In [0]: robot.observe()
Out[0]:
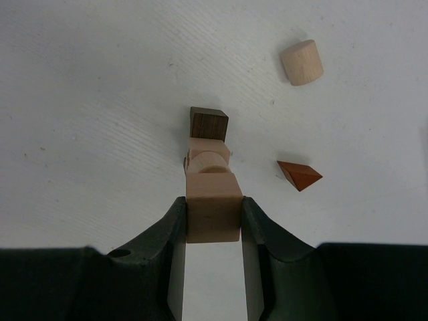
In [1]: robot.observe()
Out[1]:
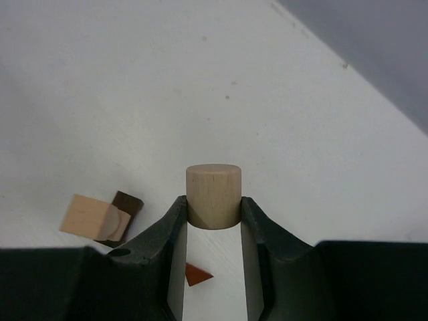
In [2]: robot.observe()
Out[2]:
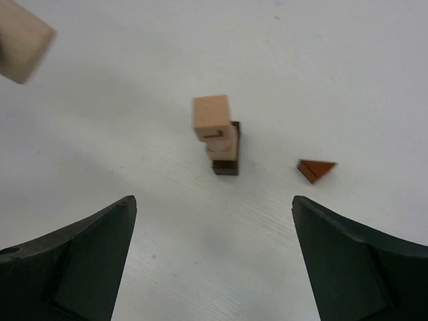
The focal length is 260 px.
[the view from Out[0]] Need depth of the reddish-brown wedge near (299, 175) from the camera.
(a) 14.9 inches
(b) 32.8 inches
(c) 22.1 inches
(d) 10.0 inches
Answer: (d) 10.0 inches
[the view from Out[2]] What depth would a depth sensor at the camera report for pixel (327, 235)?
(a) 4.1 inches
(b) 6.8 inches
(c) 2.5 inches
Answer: (a) 4.1 inches
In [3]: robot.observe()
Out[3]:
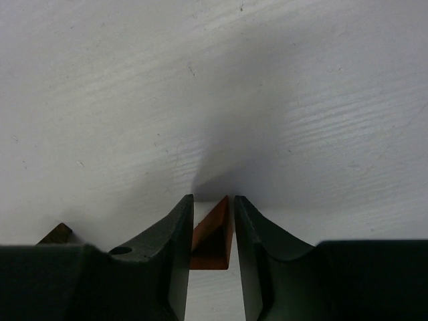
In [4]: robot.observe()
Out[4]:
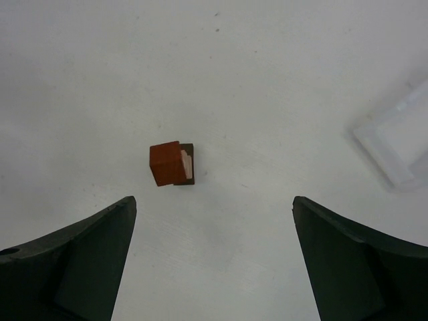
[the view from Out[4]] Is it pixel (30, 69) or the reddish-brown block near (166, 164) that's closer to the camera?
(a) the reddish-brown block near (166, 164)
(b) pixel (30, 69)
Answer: (a) the reddish-brown block near (166, 164)
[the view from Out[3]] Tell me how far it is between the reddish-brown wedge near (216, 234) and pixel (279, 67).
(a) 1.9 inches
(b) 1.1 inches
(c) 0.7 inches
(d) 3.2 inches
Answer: (d) 3.2 inches
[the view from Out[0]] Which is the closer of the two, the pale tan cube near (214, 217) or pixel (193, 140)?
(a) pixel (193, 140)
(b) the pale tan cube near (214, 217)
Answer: (b) the pale tan cube near (214, 217)
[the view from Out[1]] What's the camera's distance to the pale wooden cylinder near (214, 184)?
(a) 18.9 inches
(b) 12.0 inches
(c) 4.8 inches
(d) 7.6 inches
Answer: (c) 4.8 inches
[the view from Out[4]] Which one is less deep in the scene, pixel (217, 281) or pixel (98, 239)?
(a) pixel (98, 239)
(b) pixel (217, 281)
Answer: (a) pixel (98, 239)
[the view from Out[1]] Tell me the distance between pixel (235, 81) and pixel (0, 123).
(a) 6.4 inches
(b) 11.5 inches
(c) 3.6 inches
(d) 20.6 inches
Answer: (b) 11.5 inches
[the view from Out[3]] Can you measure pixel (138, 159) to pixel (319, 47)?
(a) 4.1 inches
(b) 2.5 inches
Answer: (a) 4.1 inches
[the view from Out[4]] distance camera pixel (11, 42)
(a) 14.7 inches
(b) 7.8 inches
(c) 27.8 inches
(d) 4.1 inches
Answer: (a) 14.7 inches
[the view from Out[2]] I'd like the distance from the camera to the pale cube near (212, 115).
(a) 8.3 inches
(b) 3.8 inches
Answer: (a) 8.3 inches
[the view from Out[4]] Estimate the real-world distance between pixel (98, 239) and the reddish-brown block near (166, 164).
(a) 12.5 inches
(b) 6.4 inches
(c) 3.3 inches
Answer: (b) 6.4 inches
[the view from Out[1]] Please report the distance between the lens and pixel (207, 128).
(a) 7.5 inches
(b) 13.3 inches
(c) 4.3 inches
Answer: (b) 13.3 inches
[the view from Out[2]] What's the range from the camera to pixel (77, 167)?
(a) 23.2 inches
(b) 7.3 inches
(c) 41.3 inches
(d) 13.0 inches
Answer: (d) 13.0 inches
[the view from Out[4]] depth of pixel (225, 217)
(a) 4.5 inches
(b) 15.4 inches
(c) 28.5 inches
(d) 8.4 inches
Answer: (b) 15.4 inches
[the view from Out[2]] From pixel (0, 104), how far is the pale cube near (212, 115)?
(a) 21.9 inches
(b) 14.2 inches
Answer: (b) 14.2 inches
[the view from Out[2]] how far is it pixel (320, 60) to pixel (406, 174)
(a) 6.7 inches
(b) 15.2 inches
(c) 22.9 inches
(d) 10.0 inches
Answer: (a) 6.7 inches
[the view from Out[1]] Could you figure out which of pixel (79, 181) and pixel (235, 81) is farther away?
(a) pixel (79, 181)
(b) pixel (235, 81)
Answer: (b) pixel (235, 81)
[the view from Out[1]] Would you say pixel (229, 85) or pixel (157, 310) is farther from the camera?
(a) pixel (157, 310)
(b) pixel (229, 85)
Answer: (b) pixel (229, 85)
